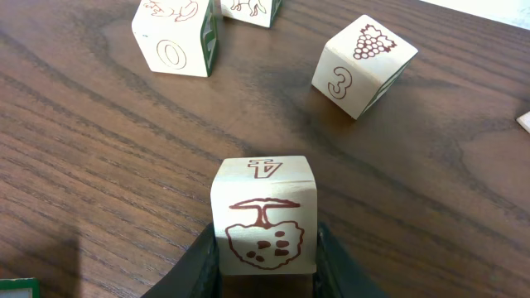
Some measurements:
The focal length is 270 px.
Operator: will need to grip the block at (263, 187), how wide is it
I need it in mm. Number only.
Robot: 31
